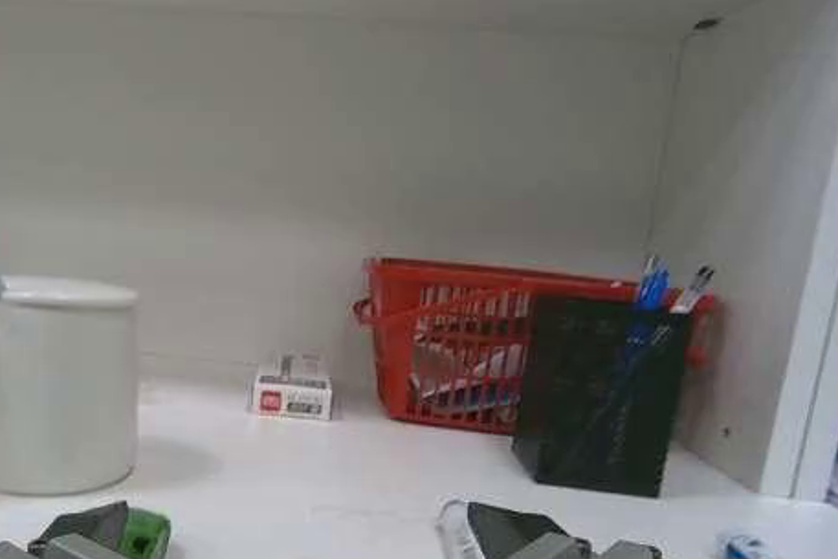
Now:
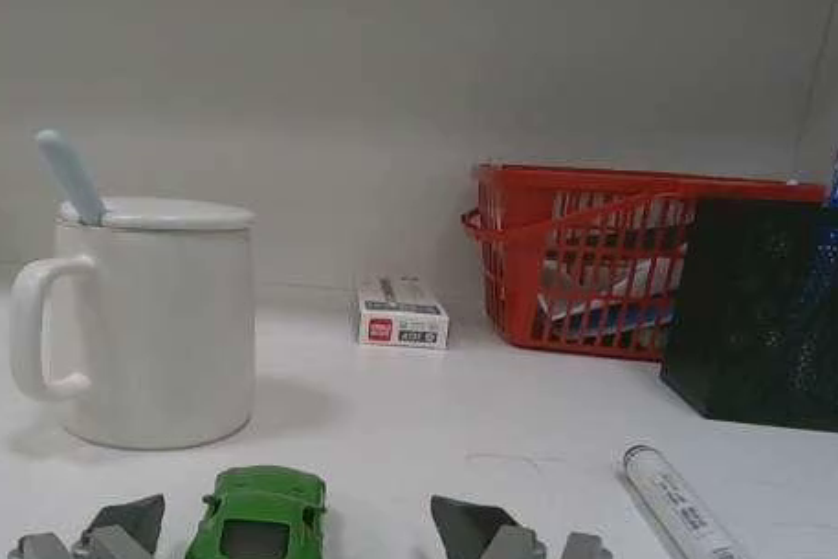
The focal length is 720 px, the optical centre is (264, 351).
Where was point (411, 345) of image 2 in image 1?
[298, 415]
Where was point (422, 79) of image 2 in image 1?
[325, 181]
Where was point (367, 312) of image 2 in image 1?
[260, 385]
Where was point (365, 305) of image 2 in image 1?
[260, 379]
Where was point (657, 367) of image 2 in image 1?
[510, 439]
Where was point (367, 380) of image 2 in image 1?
[249, 444]
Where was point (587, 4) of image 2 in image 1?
[466, 125]
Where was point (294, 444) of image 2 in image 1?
[166, 495]
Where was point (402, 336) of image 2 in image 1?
[290, 407]
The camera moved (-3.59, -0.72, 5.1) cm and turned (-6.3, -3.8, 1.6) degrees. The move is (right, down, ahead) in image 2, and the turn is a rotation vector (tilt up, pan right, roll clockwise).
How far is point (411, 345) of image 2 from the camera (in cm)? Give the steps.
Match in image 1: (298, 415)
Lens distortion: small
With the camera's turn undone = (298, 415) rotated by (6.3, 3.8, -1.6) degrees = (347, 334)
Shift in x = 347 - 411 = -64 px
Pixels from centre = 347 - 264 = 83 px
Depth = (focal length · move right - pixels from centre · move ahead) / shift = (720 · (-3.59) - 83 · 5.1) / (-64) = (-2584.8 - 423.3) / (-64) = -3008.1 / (-64) = 47.0 cm
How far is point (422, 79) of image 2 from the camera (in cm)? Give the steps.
Match in image 1: (325, 181)
Lens distortion: small
With the camera's turn undone = (325, 181) rotated by (6.3, 3.8, -1.6) degrees = (370, 91)
Shift in x = 370 - 422 = -52 px
Pixels from centre = 370 - 264 = 106 px
Depth = (focal length · move right - pixels from centre · move ahead) / shift = (720 · (-3.59) - 106 · 5.1) / (-52) = (-2584.8 - 540.6) / (-52) = -3125.4 / (-52) = 60.1 cm
